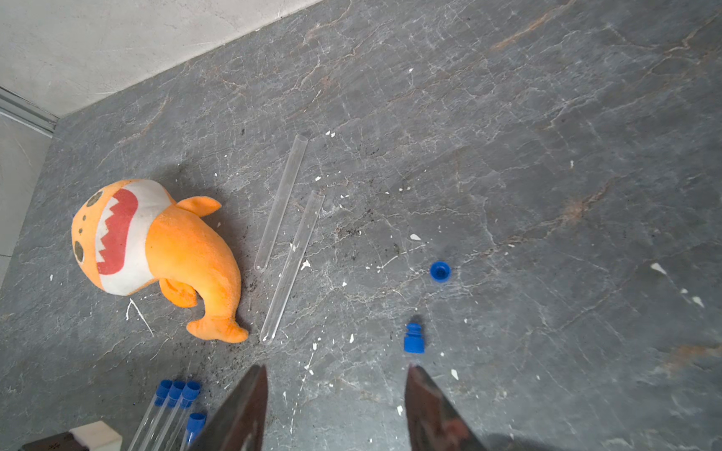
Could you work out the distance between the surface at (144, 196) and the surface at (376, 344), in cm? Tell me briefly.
The real-world distance between the surface at (144, 196) and the surface at (376, 344) is approximately 27.7 cm.
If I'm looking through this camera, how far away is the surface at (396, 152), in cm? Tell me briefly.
The range from the camera to the surface at (396, 152) is 28.7 cm.
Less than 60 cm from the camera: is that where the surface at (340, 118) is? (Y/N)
Y
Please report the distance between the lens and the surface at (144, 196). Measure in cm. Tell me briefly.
The surface at (144, 196) lies at roughly 28.3 cm from the camera.
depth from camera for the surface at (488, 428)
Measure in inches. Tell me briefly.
The camera is separated from the surface at (488, 428) by 8.3 in.
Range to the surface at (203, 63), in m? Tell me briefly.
From where the picture was taken, the surface at (203, 63) is about 0.431 m away.
